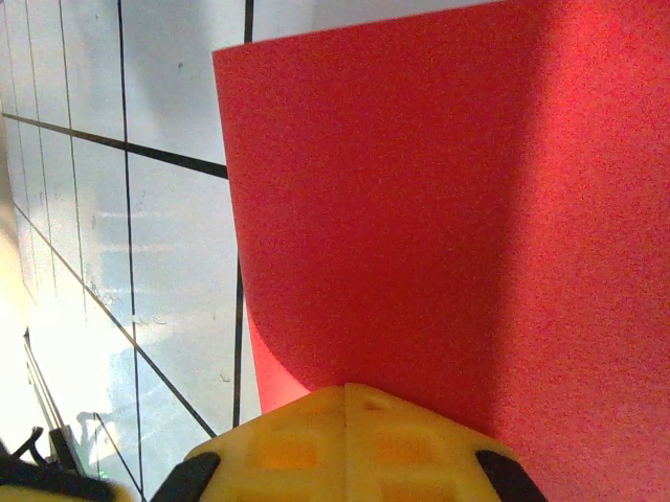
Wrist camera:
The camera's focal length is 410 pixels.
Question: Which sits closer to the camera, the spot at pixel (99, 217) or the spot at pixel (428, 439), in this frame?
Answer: the spot at pixel (428, 439)

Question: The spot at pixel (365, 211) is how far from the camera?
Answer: 74 mm

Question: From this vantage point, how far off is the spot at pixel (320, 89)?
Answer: 73 mm

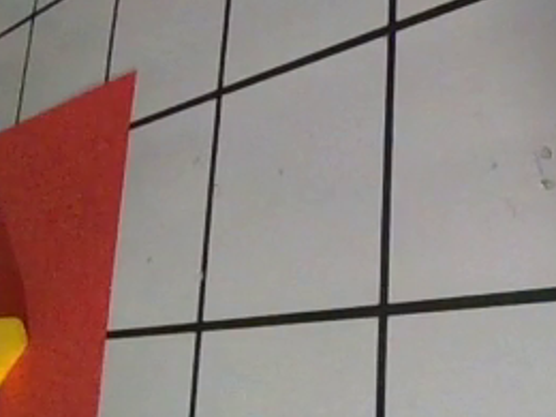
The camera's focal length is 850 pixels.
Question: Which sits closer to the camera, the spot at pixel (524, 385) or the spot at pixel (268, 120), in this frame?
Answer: the spot at pixel (524, 385)

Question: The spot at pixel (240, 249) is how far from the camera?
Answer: 338 mm

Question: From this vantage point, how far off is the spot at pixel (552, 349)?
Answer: 222 mm

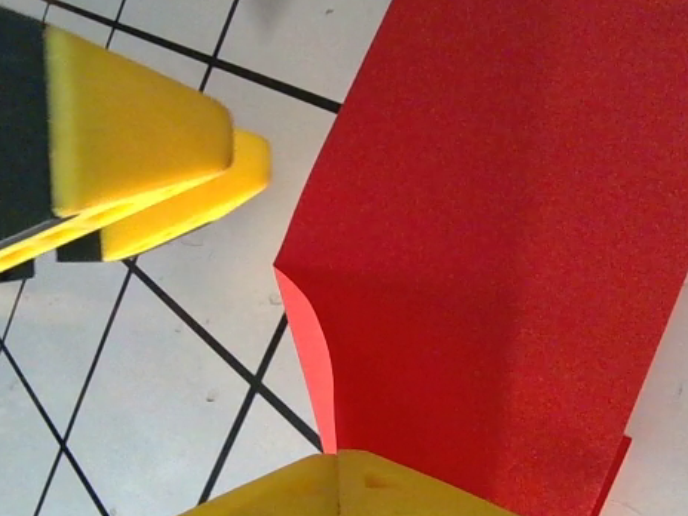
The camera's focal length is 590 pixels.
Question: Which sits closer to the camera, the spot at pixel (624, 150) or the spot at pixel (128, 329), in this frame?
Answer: the spot at pixel (624, 150)

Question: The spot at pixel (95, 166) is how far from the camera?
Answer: 104 mm

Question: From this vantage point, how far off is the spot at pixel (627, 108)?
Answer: 143 mm

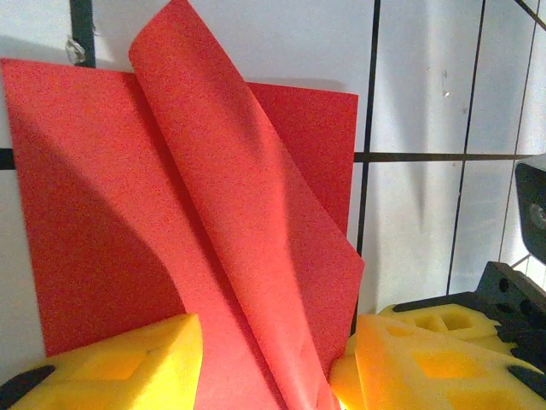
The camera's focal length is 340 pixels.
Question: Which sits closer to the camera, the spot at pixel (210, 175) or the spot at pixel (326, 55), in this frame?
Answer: the spot at pixel (210, 175)

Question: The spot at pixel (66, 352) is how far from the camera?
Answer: 69 mm

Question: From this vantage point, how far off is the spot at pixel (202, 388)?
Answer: 99 mm

